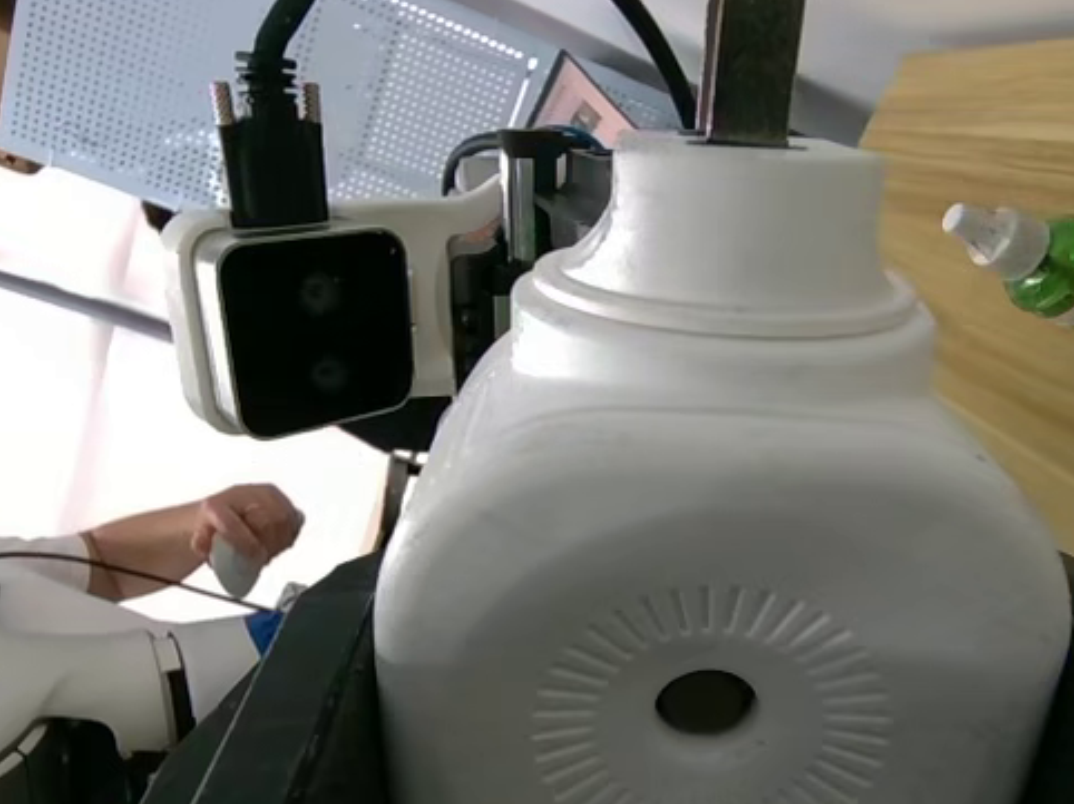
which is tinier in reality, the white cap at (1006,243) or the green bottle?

white cap

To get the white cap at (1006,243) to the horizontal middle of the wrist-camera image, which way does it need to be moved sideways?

left

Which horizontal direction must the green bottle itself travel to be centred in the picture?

left

